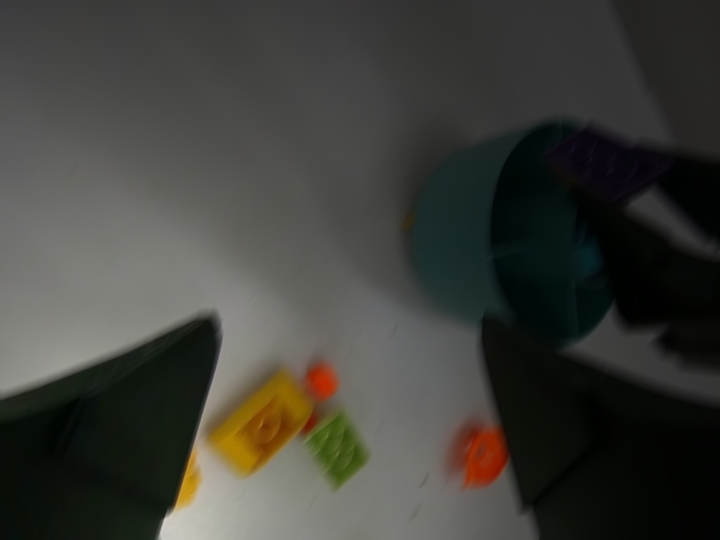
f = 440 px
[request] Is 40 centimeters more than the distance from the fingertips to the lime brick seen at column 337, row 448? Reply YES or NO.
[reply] YES
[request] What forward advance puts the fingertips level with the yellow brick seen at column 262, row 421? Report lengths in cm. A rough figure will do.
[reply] 2
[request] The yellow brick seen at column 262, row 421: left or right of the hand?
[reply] left
